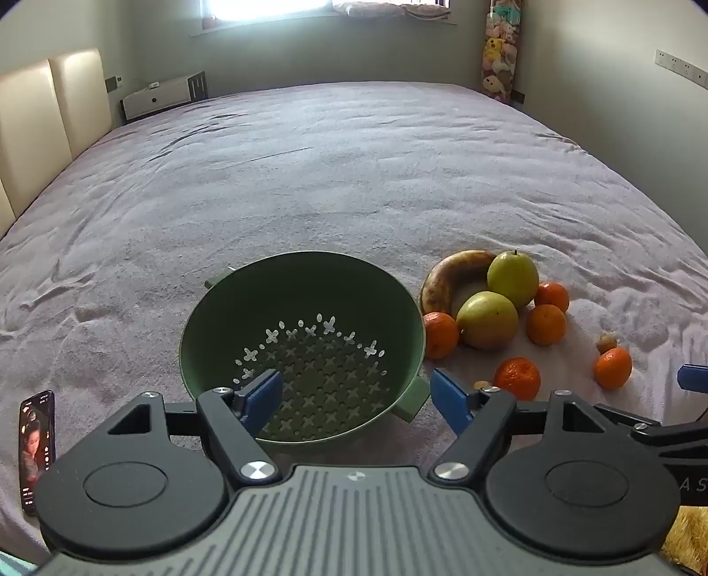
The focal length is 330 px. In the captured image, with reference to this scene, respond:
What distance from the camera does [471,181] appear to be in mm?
579

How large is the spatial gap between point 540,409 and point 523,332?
0.271 metres

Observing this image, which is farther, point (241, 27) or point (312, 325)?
point (241, 27)

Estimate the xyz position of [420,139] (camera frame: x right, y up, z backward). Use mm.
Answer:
(161, 396, -754)

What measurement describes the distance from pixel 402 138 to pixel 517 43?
208.2 centimetres

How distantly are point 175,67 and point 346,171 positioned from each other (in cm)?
200.5

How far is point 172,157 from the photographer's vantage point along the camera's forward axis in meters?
0.747

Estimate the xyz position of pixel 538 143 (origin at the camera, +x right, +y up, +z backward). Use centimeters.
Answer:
(56.1, 47.0, -82.2)

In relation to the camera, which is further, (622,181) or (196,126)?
(196,126)

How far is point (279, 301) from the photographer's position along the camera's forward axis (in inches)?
13.07

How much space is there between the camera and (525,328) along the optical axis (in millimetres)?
340

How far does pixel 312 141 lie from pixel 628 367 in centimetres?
77.7

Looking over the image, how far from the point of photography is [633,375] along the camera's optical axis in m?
0.284

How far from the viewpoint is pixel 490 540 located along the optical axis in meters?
0.038

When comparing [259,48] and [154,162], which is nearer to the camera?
[154,162]

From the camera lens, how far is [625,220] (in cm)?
52.1

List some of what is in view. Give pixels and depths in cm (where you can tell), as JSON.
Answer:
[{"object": "green colander", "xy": [305, 310], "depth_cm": 34.5}, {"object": "phone", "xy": [38, 448]}, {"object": "headboard", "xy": [44, 124]}]

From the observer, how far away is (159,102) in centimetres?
143.6
